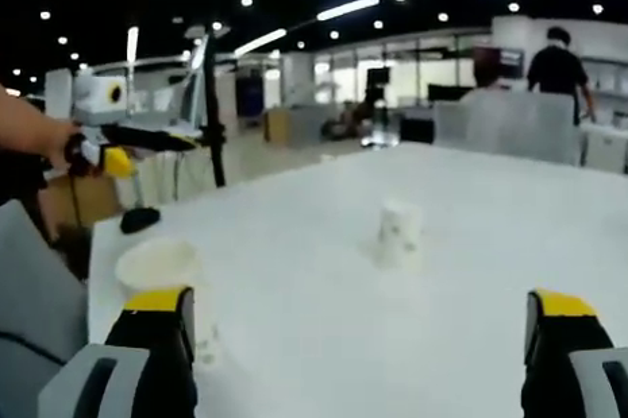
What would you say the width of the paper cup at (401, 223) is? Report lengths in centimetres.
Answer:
My estimate is 5.3 cm.
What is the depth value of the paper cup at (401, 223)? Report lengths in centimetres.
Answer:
Depth: 32.9 cm.
